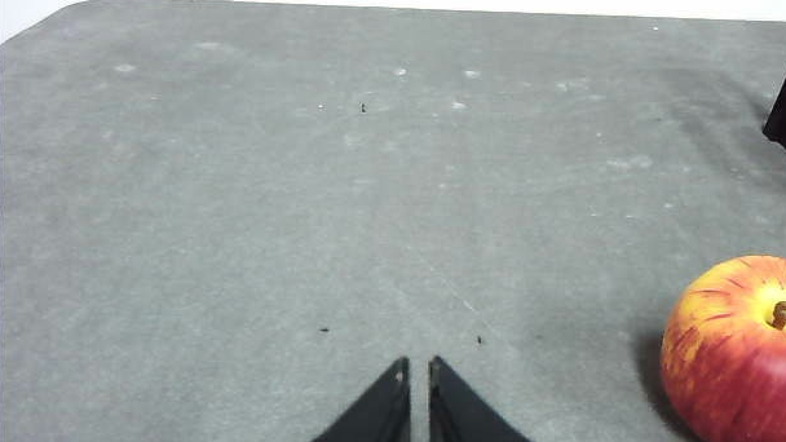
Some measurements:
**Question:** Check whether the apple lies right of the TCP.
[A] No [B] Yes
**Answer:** B

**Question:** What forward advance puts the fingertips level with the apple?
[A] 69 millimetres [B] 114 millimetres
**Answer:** A

